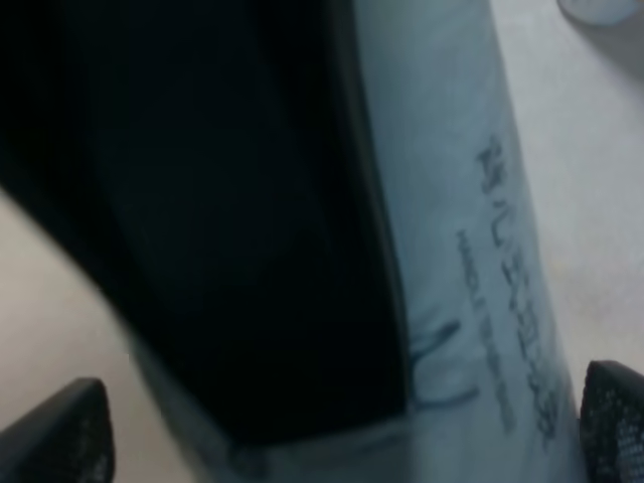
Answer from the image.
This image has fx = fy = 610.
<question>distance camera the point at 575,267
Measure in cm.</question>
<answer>34 centimeters</answer>
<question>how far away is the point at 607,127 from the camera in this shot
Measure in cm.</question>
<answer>37 centimeters</answer>
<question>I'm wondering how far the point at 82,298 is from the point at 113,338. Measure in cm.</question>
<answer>3 centimeters</answer>
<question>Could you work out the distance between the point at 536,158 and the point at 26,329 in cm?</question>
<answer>29 centimeters</answer>
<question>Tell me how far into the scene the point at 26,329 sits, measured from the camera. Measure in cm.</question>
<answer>31 centimeters</answer>
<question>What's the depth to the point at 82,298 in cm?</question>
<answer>32 centimeters</answer>
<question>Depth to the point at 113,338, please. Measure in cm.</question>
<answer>31 centimeters</answer>
